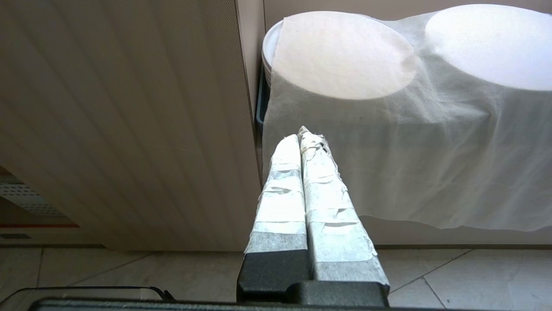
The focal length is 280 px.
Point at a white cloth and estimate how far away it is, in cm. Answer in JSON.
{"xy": [437, 134], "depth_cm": 37.6}
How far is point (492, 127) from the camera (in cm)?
37.8
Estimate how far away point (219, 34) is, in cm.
26.3
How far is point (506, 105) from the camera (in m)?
0.36
